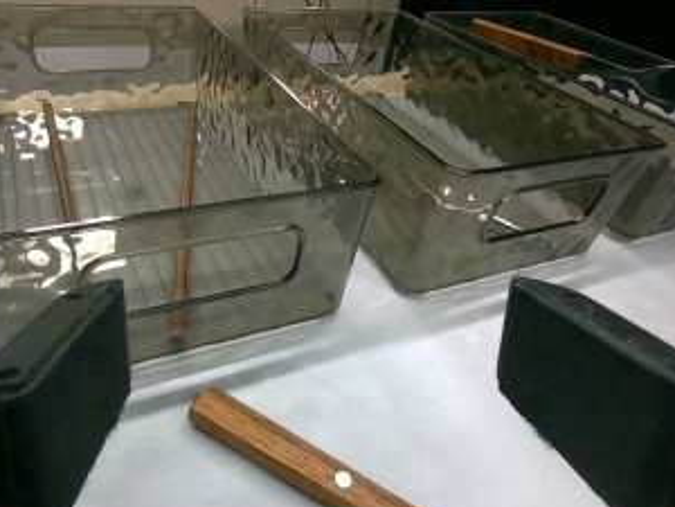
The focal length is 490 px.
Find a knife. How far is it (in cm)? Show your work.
Location: (311, 467)
Edge pixels: (310, 497), (333, 459)
Size in the image = √((333 − 310)² + (497 − 459)²) = 44 px
Real size ≈ 1.5 cm
Distance from the camera = focal length × real size ÷ size in the image = 490 × 1.5 ÷ 44 = 16.7 cm
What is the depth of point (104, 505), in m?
0.16
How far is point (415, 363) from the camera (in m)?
0.23
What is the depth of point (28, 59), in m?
0.34
